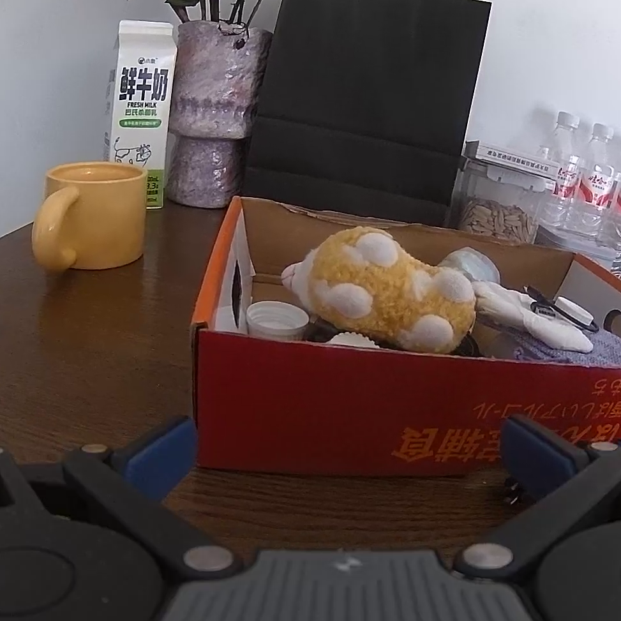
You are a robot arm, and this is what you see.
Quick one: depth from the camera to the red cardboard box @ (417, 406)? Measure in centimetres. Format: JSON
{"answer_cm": 19.2}
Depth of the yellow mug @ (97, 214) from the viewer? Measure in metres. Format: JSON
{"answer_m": 0.340}
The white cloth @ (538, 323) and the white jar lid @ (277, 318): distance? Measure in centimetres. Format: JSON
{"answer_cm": 16.3}
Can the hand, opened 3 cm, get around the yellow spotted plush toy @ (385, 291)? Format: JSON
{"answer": false}
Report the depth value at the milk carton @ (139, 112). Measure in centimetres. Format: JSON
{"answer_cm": 48.6}
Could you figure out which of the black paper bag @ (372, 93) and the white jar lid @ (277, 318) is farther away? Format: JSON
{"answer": "black paper bag"}
